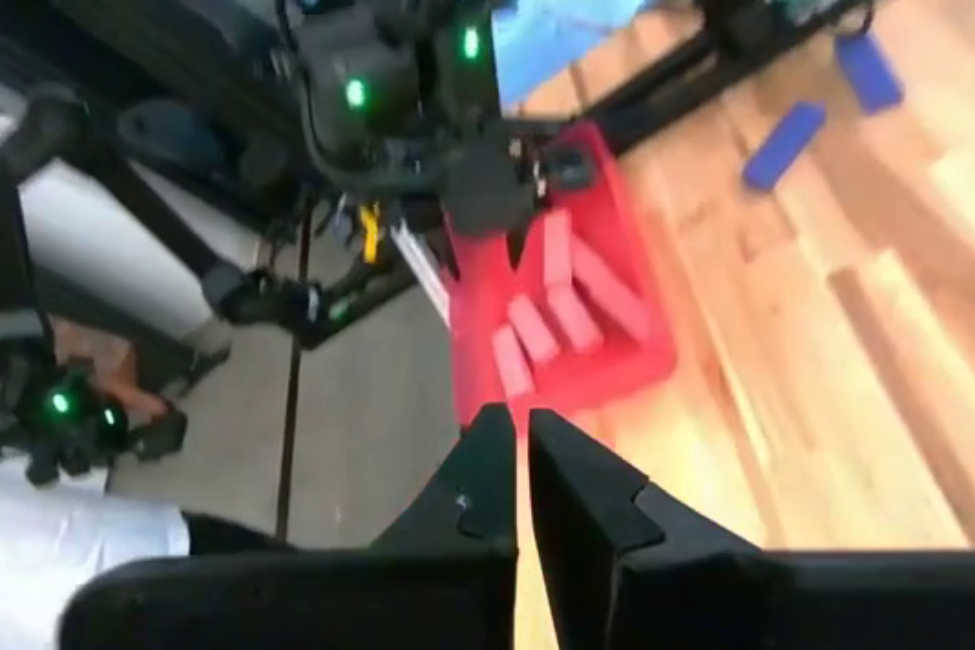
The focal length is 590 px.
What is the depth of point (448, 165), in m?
0.404
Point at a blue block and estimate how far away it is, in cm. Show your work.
Position in the image: (800, 125)
Opposite edges: (751, 187), (816, 104)
Apparent span = sqrt((816 - 751)**2 + (187 - 104)**2) = 105 px
True span ~ 8.1 cm
Depth = focal length * true span / apparent span = 590 * 8.1 / 105 = 45.5 cm
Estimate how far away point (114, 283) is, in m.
2.872
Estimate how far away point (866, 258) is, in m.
0.410
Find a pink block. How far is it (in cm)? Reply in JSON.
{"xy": [565, 302], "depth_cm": 54.7}
